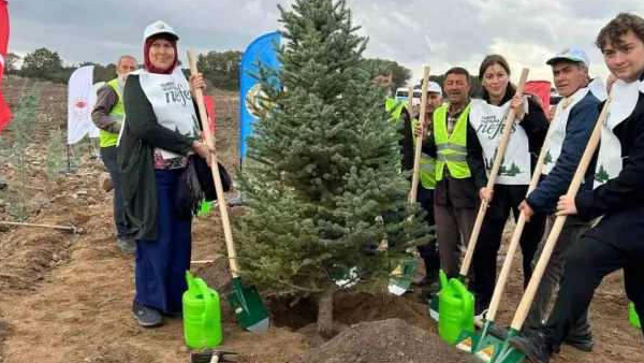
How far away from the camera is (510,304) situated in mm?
5278

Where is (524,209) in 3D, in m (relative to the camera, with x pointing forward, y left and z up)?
(3.92, -1.40, -0.20)

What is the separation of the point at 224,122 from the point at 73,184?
15.0m

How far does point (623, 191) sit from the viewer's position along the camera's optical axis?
10.1 feet

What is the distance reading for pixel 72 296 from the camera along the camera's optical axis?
199 inches

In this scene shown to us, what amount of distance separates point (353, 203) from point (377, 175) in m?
0.33

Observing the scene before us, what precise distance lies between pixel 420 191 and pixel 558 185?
199cm

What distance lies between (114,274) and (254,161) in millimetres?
2299

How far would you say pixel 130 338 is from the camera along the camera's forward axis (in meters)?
4.17

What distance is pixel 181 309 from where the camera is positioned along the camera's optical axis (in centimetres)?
471

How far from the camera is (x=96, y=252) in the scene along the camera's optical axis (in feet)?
20.9

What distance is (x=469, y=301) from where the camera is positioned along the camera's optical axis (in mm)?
3987

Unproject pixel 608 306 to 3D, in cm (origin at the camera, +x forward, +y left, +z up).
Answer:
(541, -273, -119)

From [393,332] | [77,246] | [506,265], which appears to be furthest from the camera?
[77,246]

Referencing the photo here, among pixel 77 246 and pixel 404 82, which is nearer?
pixel 77 246

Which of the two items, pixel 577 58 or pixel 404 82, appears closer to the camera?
pixel 577 58

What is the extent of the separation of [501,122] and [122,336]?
3.32 meters

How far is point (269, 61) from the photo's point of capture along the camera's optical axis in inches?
289

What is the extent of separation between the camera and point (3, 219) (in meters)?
7.77

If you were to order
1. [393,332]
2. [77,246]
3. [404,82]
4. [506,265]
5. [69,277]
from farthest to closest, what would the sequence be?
[404,82] > [77,246] > [69,277] > [506,265] > [393,332]

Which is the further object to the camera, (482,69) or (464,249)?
(464,249)

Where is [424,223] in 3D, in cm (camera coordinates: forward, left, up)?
(424, -76, -32)

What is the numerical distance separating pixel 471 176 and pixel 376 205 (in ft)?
4.26
